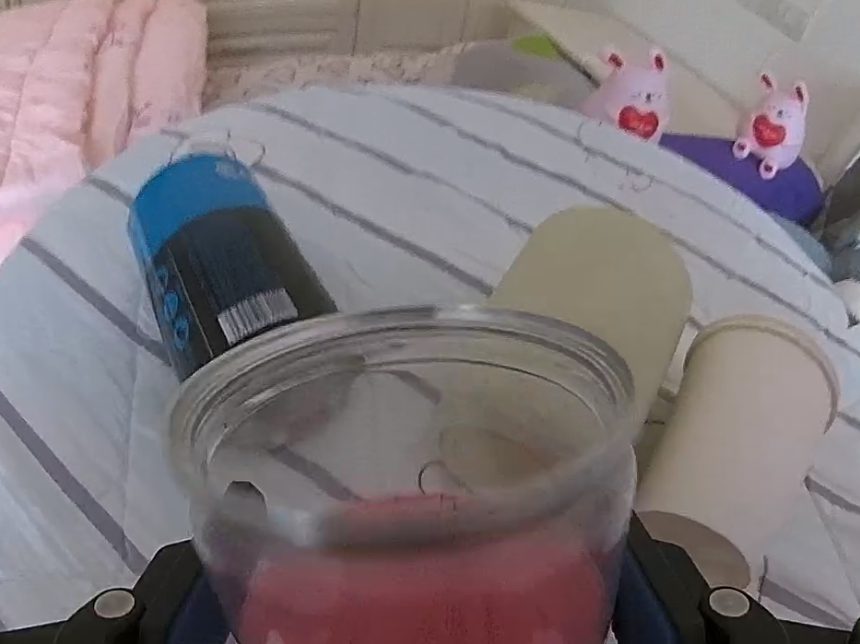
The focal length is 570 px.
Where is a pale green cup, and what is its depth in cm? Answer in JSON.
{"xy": [601, 280], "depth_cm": 19.3}
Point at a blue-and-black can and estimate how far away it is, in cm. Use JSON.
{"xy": [223, 271], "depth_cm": 18.2}
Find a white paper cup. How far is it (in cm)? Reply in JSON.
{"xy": [744, 418], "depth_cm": 17.2}
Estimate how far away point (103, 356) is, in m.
0.219
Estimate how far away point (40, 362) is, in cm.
21.2
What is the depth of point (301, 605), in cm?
6.7
